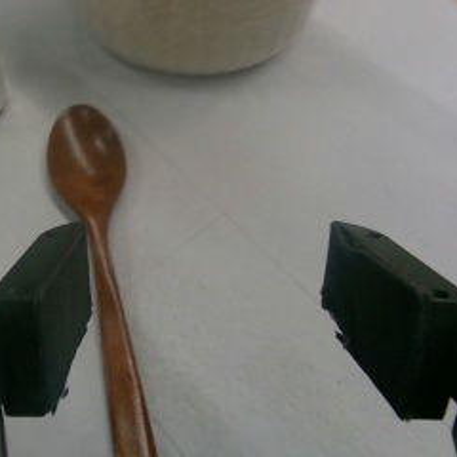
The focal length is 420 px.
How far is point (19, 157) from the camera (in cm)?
23.4
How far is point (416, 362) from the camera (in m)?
0.07
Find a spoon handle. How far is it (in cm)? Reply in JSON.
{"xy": [130, 423], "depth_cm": 16.7}
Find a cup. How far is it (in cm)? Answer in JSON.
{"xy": [187, 37], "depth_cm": 22.9}
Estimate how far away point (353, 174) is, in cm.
24.1
